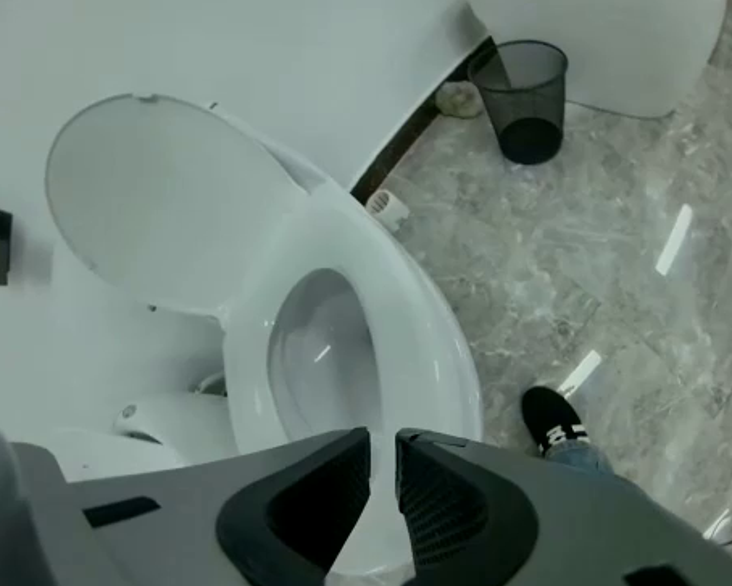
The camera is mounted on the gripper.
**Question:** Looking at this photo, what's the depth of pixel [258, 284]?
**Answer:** Estimated at 0.434 meters.

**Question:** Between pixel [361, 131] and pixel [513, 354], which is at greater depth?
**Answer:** Pixel [361, 131] is the more distant one.

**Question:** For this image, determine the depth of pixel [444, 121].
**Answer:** 0.807 meters, roughly.

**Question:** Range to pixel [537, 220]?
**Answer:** The camera is 0.535 meters from pixel [537, 220].

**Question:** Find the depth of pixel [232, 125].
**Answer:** Around 0.311 meters.

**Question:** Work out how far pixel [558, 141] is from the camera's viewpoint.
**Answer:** 0.500 meters from the camera.

